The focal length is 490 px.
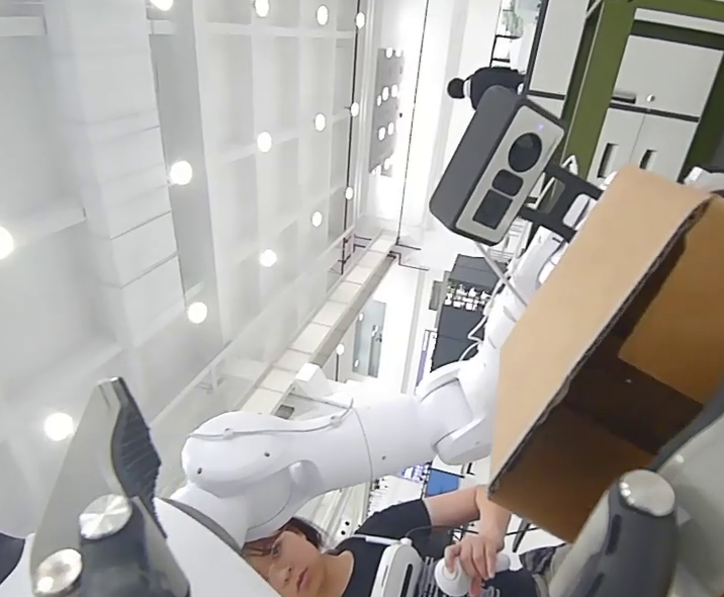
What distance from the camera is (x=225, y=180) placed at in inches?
203.44

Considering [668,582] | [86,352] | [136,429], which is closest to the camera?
[668,582]

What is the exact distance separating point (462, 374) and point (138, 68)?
4.832m

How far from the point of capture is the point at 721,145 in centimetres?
94.1

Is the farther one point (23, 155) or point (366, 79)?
point (366, 79)

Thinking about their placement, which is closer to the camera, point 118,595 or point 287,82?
point 118,595

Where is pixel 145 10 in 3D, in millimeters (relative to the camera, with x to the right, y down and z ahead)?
(-1865, -2474, 4341)

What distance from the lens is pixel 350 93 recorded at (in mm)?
6703

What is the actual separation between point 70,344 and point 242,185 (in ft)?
7.550

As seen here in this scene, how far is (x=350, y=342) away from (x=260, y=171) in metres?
2.583

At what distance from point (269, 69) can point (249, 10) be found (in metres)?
0.569

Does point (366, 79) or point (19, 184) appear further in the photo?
point (366, 79)

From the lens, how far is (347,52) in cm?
647.6

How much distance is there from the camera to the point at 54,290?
430.6 centimetres

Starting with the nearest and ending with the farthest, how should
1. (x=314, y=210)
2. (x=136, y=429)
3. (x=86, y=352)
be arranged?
(x=136, y=429), (x=86, y=352), (x=314, y=210)

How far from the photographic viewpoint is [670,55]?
1.047m

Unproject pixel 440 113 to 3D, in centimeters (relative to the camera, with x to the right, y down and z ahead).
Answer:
(96.2, -235.4, 618.9)

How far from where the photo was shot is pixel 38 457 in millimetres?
4276

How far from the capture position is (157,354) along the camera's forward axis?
4974 mm

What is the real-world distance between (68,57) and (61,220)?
1.279 metres

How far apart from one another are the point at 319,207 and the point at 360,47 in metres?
2.126

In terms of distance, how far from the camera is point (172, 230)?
194.48 inches

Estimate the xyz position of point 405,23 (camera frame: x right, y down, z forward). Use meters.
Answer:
(0.525, -3.420, 6.134)
